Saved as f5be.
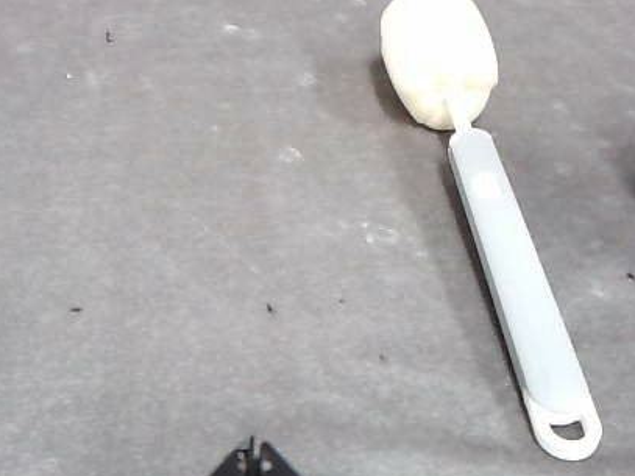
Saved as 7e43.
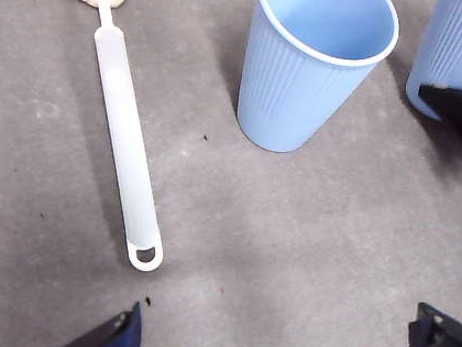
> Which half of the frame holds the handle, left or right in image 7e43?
left
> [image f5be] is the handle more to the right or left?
right
